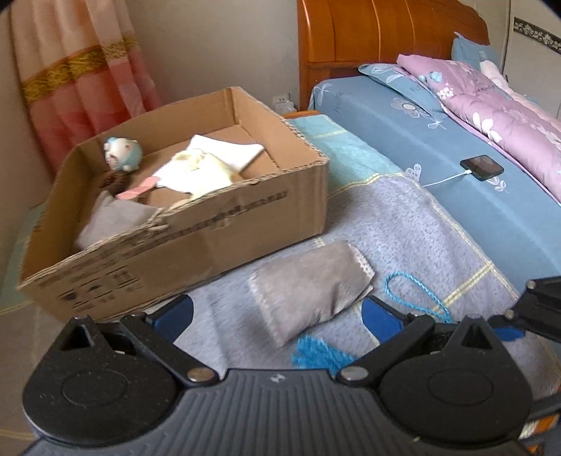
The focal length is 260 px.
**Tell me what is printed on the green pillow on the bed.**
No green pillow; the bedding is blue and pink.

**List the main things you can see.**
A cardboard box with some cloths and other items in it, a grey cloth, blue cord, a phone, a bed with a wooden headboard, a curtain and black gripper parts.

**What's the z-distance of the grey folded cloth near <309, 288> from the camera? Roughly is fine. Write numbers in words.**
Eighteen centimetres

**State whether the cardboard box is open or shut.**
It's open.

